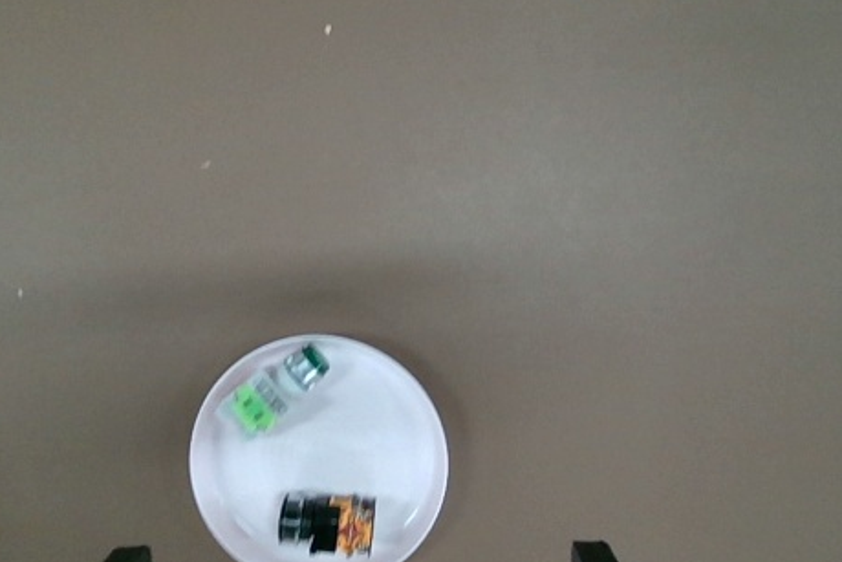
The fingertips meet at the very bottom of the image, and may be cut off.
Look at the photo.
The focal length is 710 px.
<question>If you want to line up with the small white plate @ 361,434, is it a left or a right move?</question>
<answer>Looks like left.</answer>
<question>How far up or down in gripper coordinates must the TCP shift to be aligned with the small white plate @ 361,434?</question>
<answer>It's 0.079m down.</answer>
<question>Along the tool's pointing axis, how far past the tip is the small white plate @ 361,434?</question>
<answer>Close to 0.345m.</answer>
